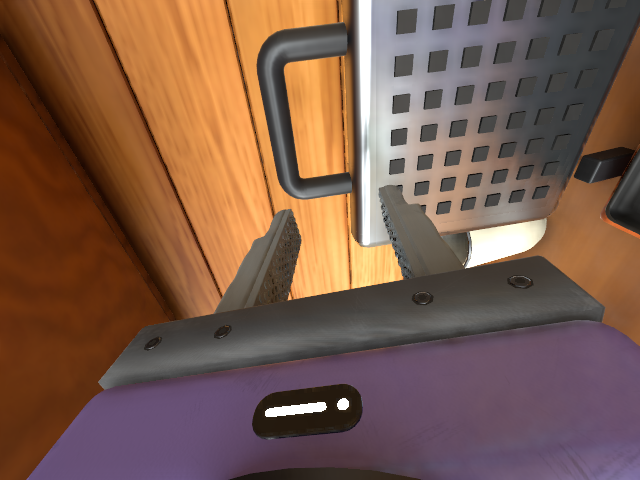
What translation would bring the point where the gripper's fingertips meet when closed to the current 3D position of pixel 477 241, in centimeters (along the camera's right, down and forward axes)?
(16.7, 1.7, 14.4)

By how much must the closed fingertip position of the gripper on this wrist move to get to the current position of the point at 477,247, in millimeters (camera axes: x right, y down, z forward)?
(168, 24, 146)

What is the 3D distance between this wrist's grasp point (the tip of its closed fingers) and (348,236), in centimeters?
29.7

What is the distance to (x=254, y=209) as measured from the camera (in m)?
0.399

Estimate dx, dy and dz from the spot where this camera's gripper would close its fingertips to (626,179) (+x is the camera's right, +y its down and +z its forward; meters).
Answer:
(0.216, -0.029, 0.030)

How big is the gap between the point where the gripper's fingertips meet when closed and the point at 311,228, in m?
0.260

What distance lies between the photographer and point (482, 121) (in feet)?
0.617

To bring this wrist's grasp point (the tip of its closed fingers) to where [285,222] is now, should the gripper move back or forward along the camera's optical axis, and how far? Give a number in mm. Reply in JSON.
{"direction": "back", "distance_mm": 20}

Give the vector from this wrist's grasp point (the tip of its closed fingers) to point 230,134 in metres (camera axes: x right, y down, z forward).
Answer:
(-0.116, -0.107, 0.153)

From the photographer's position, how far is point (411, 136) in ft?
0.622

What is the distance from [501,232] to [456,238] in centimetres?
8.5

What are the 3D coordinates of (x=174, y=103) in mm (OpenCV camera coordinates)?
(-154, -144, 306)

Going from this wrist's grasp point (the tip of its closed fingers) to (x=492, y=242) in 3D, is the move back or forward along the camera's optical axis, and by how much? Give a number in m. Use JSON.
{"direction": "forward", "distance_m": 0.149}

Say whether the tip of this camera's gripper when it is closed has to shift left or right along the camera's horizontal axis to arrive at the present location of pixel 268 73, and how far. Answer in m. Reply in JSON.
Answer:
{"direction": "left", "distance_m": 0.041}

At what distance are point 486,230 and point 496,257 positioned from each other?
49 millimetres

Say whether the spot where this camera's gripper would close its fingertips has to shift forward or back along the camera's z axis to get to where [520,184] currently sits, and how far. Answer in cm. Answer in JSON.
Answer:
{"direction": "forward", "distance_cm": 3.9}

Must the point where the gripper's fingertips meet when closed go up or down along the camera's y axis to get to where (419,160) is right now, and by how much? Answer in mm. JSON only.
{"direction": "up", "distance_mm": 39}

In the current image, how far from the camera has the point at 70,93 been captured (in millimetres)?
279

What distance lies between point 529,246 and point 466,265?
0.298ft

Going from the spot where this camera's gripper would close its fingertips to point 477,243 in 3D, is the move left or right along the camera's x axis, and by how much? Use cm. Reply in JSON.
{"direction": "right", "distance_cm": 16.8}
